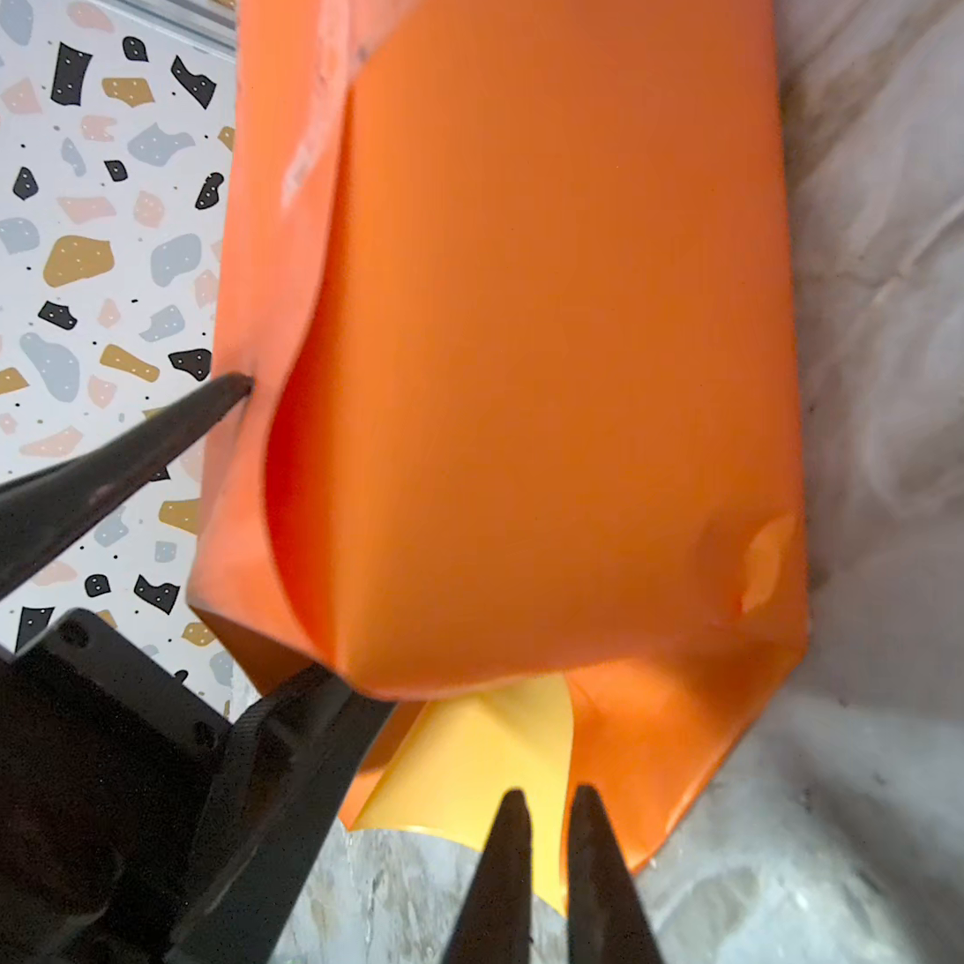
So if I just push forward from here, do I pass within 4.2 cm of the orange sheet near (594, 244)? (yes/no)
no

How far away along the pointing direction is the orange sheet from the gripper fingertips?
1.2 cm ahead.

